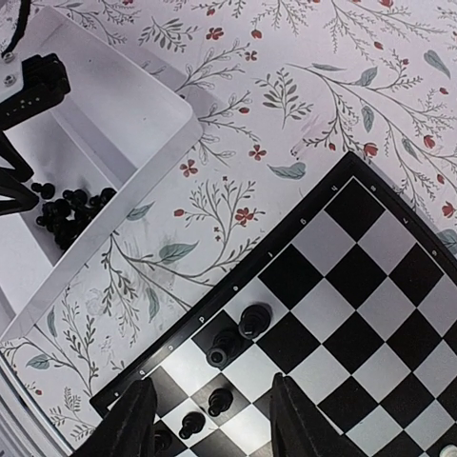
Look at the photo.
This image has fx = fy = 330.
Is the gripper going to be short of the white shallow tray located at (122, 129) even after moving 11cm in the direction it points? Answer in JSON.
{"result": true}
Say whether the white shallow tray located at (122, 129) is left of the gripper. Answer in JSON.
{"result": true}
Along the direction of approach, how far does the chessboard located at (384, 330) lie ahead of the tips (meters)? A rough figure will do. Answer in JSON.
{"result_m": 0.08}
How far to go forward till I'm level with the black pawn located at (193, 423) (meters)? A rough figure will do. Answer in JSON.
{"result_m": 0.06}
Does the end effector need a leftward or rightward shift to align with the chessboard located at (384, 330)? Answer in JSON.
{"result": "right"}
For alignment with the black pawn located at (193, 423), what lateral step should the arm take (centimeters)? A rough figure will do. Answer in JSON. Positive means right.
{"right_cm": -1}
